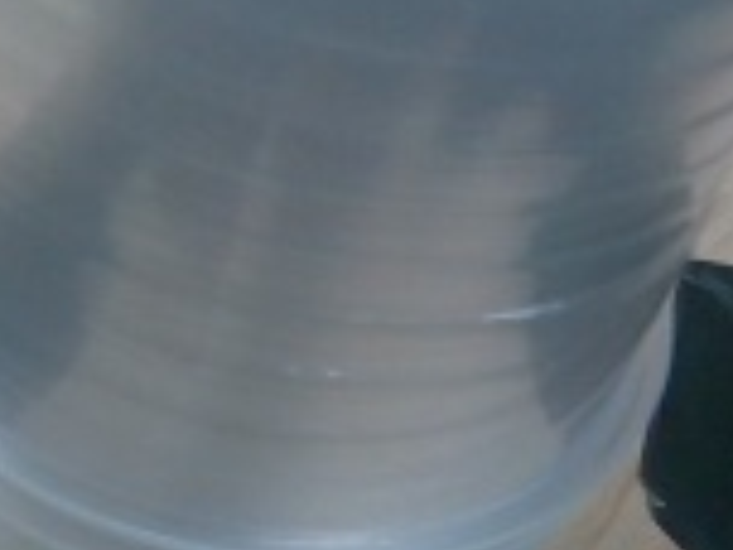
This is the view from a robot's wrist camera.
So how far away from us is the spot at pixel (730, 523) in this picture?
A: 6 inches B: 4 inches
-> B
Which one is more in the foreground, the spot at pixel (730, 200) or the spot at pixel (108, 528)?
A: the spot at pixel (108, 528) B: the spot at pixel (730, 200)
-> A
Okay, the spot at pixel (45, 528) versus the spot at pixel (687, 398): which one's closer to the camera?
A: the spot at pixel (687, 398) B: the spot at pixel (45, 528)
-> B
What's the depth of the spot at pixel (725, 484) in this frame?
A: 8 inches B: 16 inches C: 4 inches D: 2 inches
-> C
